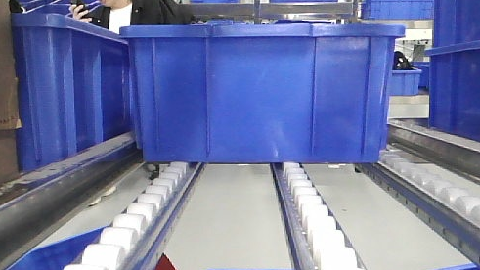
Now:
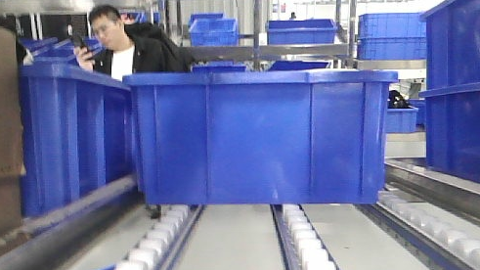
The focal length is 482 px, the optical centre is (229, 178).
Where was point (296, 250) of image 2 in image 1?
[296, 206]
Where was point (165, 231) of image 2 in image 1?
[164, 186]
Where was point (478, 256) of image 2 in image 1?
out of view
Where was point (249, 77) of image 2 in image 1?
[251, 30]
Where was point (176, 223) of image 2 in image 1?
[175, 179]
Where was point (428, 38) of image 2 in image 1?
out of view
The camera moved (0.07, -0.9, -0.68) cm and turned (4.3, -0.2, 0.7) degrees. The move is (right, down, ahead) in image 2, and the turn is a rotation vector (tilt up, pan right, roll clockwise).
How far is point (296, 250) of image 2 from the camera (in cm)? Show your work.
Match in image 1: (296, 206)
Lens distortion: small
Corrected for the turn = (296, 206) rotated by (-4.3, 0.2, -0.7) degrees = (299, 242)
Shift in y = 242 - 250 = -8 px, too small to triangulate
Depth by eye ≈ 47.6 cm
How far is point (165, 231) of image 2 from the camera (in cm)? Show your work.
Match in image 1: (164, 186)
Lens distortion: small
Corrected for the turn = (164, 186) rotated by (-4.3, 0.2, -0.7) degrees = (166, 223)
Shift in y = 223 - 231 = -8 px, too small to triangulate
Depth by eye ≈ 52.5 cm
